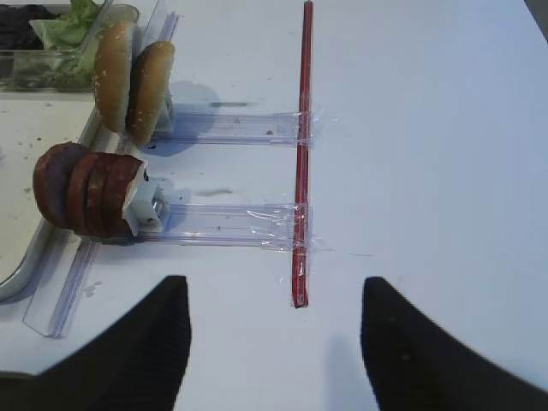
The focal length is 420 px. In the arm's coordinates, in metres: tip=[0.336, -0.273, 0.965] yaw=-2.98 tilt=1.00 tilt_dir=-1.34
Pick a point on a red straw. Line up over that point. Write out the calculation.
Red straw: pixel (301, 145)
Where the gripper would land: (304, 404)
Gap right in the image ≈ 0.007 m
Gap up in the image ≈ 0.203 m
Image right, in the arm's axes = (cos(yaw), sin(yaw)) = (cos(-2.98), sin(-2.98)) = (-0.987, -0.161)
Image up, in the arm's axes = (-sin(yaw), cos(yaw)) = (0.161, -0.987)
Move = gap right × image right + gap up × image up = 0.007 × (-0.987, -0.161) + 0.203 × (0.161, -0.987) = (0.026, -0.201) m
Goal = tip + move = (0.336, -0.273) + (0.026, -0.201) = (0.362, -0.474) m
Length of the move = √(0.026² + (-0.201)²) = 0.203 m
Already lined up (within 0.02 m)? 0.203 ≥ 0.02, so no
